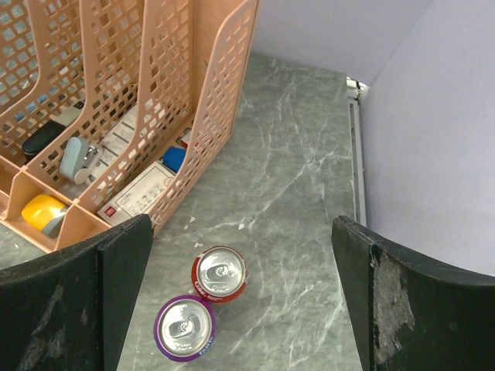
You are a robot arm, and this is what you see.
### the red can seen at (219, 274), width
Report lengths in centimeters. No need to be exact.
About 6 cm.

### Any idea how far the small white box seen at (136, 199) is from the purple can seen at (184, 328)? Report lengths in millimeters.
About 200 mm.

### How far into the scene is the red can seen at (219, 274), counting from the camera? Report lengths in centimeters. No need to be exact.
About 33 cm.

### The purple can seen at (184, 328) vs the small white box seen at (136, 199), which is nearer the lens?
The purple can.

